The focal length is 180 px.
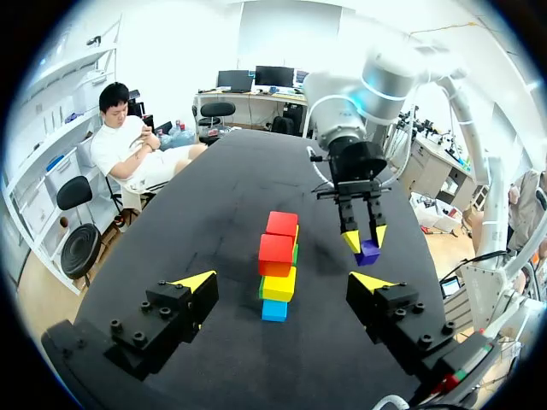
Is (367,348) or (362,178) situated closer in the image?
(367,348)

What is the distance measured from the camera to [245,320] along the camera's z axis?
0.678ft

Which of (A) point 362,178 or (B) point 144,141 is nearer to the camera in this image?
(A) point 362,178

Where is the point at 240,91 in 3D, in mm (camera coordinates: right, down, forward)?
(-598, -1697, 2161)

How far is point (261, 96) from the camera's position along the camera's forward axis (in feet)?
6.80

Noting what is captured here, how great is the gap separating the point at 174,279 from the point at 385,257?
0.38 m

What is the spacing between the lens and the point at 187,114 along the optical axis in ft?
7.04

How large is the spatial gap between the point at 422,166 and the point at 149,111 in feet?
10.54

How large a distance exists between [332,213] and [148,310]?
0.38 meters

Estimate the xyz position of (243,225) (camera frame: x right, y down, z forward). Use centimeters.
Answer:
(-7.3, 3.1, 33.5)

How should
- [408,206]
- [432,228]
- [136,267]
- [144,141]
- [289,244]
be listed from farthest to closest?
[432,228], [144,141], [408,206], [136,267], [289,244]

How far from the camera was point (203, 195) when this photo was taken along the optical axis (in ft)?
1.26

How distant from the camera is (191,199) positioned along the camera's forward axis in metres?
0.37

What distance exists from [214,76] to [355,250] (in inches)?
138.79

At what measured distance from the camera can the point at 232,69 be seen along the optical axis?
2.50 m

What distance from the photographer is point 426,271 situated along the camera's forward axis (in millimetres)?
283

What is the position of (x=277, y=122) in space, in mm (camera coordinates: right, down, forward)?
(-60, -1138, 2181)

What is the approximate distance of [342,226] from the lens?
26.5 cm

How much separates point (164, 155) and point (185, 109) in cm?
169.0

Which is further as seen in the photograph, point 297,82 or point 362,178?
point 297,82

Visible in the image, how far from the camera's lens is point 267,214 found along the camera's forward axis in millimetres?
363

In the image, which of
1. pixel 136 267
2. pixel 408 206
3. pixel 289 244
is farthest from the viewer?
pixel 408 206

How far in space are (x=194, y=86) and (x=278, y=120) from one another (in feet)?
5.01
